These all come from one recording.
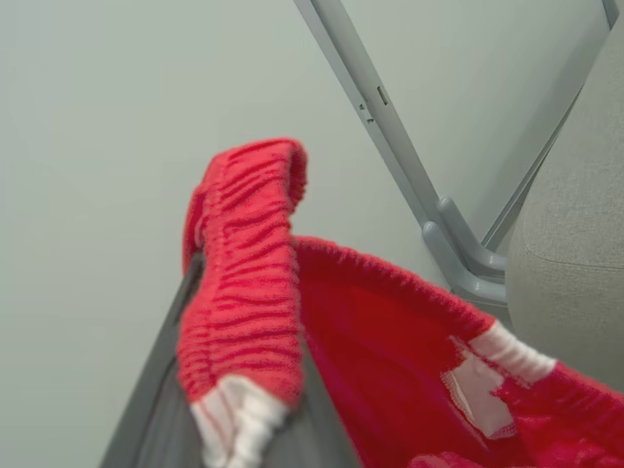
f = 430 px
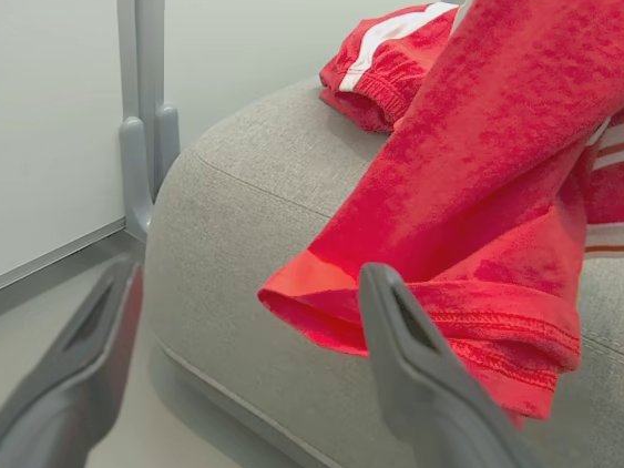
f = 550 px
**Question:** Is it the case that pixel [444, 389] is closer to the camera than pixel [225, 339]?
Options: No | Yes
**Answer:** Yes

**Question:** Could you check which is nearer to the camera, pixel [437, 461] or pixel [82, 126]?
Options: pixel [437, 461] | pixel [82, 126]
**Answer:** pixel [437, 461]

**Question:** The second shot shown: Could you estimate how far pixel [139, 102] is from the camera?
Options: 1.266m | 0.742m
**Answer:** 0.742m

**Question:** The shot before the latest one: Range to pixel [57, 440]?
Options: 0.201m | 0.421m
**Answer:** 0.421m

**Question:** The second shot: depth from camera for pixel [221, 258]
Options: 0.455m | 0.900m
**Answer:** 0.455m

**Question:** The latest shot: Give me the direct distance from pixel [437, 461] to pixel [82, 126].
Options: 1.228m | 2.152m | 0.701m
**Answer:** 0.701m

